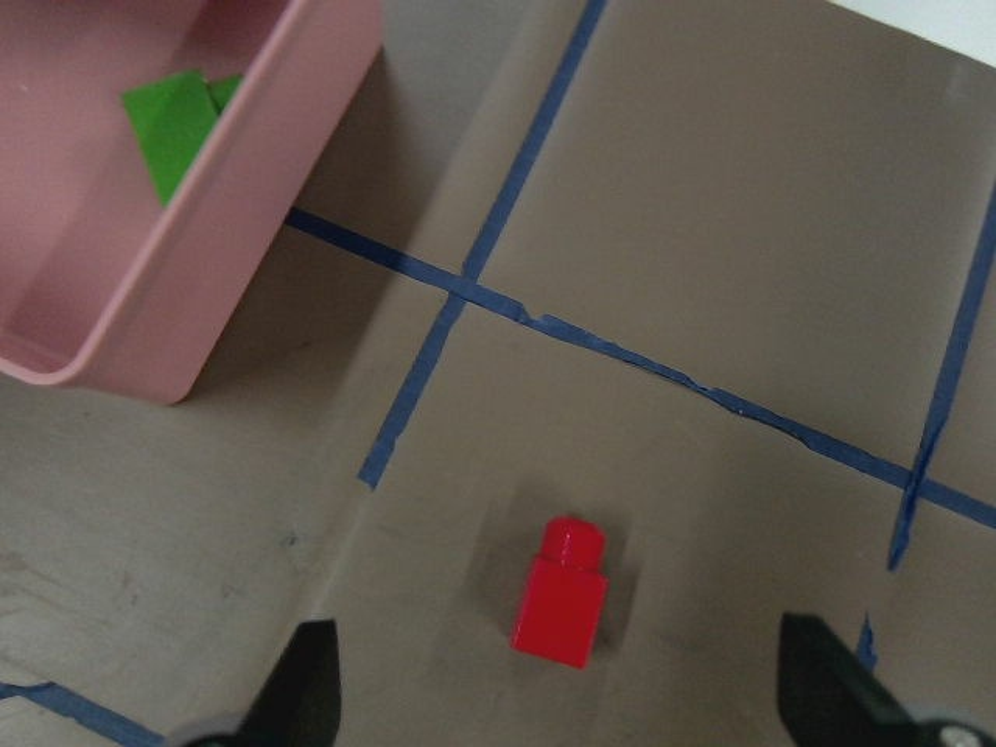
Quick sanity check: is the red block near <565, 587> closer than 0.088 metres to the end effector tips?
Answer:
No.
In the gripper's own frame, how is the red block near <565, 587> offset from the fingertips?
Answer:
0.014 metres to the right, 0.042 metres down and 0.126 metres forward.
